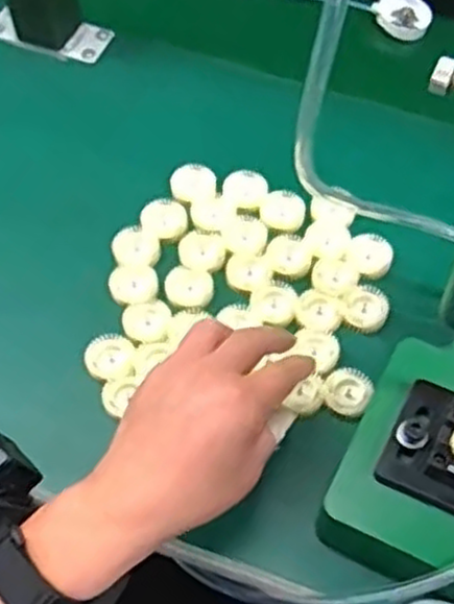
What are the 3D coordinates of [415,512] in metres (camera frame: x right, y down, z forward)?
(0.103, 0.115, 0.413)

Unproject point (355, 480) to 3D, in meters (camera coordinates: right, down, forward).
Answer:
(0.071, 0.099, 0.421)

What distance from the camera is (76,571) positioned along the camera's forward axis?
1.189 ft

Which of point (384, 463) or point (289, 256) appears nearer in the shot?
point (384, 463)

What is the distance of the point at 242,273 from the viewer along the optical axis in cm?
54.4

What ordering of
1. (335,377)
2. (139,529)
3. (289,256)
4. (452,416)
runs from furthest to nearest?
(289,256)
(335,377)
(452,416)
(139,529)

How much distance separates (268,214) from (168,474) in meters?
0.253

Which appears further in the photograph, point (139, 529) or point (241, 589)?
point (241, 589)

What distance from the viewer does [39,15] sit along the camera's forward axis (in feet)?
2.172

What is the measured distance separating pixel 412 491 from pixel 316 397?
102 millimetres

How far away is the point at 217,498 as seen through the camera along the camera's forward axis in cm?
38.8

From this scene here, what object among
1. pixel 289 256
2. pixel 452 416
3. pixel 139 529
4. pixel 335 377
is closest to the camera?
pixel 139 529

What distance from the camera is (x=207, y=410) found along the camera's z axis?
38.3 centimetres

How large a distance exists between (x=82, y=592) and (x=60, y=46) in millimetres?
476

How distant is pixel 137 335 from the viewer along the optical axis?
0.520m

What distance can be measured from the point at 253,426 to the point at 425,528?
0.114 meters

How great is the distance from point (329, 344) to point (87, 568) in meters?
0.216

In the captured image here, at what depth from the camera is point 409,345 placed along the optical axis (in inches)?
18.26

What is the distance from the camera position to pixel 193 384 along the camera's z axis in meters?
0.393

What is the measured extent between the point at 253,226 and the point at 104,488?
0.797 feet

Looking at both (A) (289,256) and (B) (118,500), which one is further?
(A) (289,256)

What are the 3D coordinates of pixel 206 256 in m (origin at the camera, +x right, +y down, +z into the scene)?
(-0.014, -0.031, 0.552)

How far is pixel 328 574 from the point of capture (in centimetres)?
45.9
